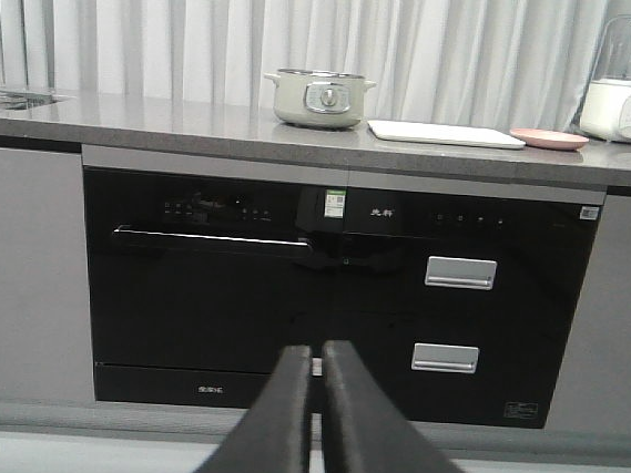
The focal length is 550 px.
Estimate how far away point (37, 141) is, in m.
1.209
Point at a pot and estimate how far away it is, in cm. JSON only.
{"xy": [318, 99], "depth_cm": 138.0}
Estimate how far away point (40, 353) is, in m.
1.388
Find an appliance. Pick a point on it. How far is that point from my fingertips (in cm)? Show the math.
Where the fingertips would meet: pixel (312, 378), depth ≈ 12.0 cm
Appliance: pixel (451, 288), depth ≈ 134.5 cm
Forward = object depth - fingertip depth = 134.5 - 12.0 = 122.5 cm
Right of the fingertips ≈ 34.3 cm
Down from the fingertips ≈ 8.5 cm
Distance = sqrt(forward^2 + right^2 + down^2) = sqrt(122.5^2 + 34.3^2 + 8.5^2) = 127.5 cm
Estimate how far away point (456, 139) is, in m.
1.381
